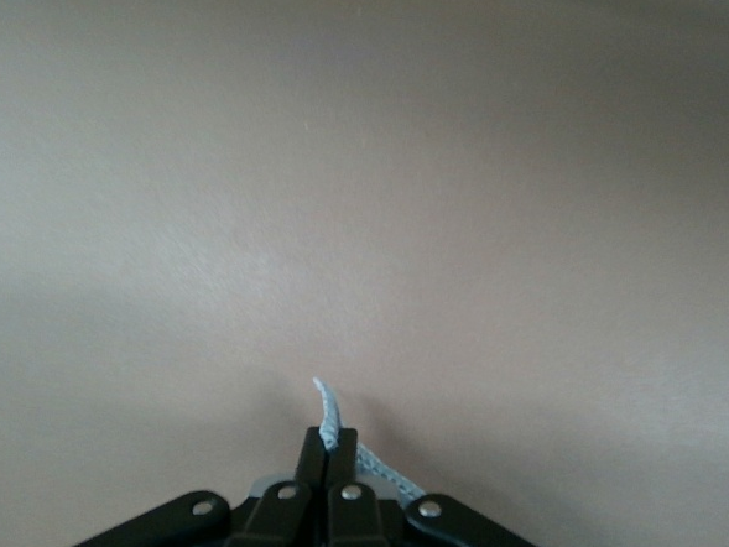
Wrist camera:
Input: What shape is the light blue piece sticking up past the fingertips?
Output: It is a narrow, slightly curved strip that tapers to a point.
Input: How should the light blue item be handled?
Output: Keep the gripper's fingers closed on it so it doesn't slip out, and move it gently.
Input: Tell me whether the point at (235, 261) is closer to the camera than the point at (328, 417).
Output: No
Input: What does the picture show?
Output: A black gripper holds a piece of light blue, textured, flexible-looking material in front of a plain beige-grey surface.
